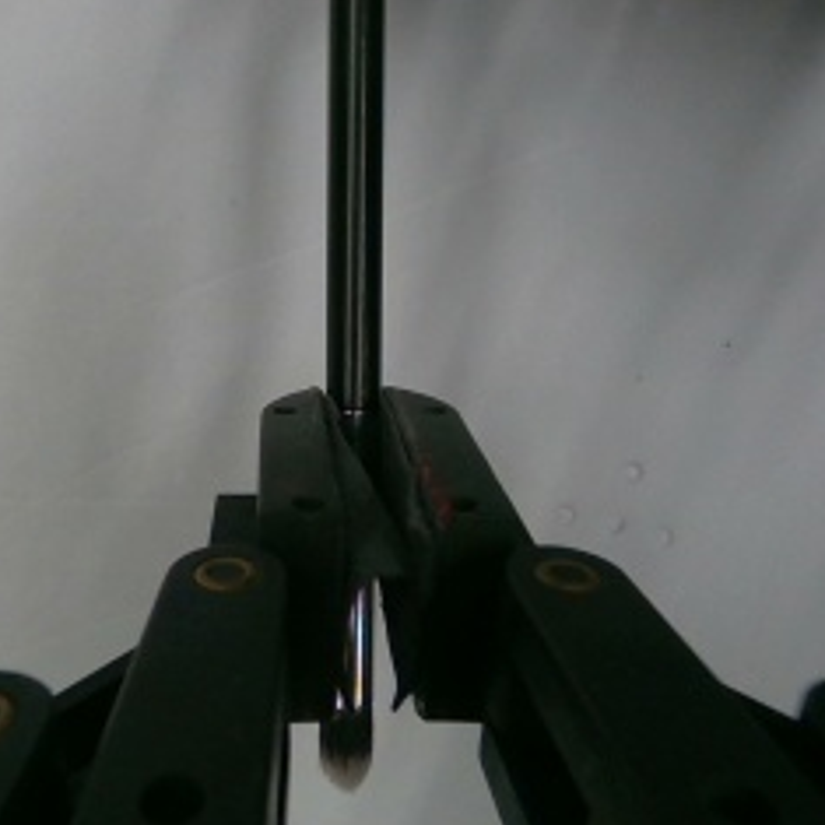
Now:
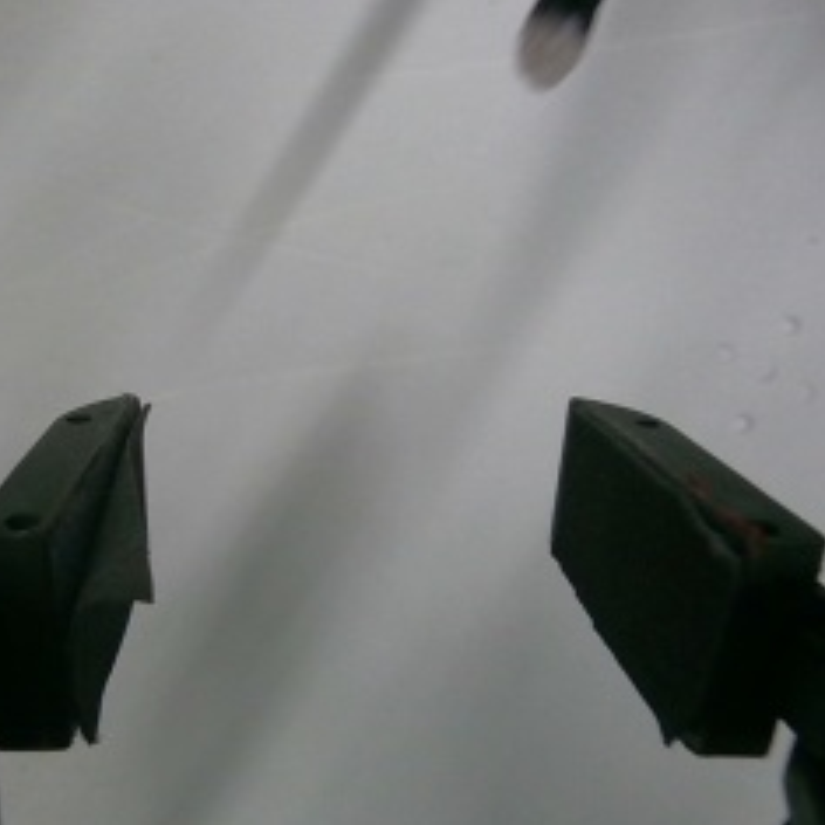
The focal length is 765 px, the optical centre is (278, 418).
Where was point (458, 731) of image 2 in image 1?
out of view
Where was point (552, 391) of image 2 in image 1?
hidden
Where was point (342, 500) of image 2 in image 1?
hidden
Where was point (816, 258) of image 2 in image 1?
[647, 395]
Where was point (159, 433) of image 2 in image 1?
hidden
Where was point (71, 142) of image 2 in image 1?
out of view
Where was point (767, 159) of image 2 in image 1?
[570, 303]
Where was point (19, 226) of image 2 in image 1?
out of view
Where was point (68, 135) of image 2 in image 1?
out of view
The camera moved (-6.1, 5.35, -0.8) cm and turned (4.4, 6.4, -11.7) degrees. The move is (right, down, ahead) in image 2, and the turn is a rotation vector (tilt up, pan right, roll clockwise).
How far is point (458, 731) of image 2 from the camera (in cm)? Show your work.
Same point in image 1: out of view, so can't triangulate
Depth ≈ 16.2 cm
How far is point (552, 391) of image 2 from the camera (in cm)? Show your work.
Same point in image 1: hidden, so can't triangulate
Depth ≈ 15.9 cm
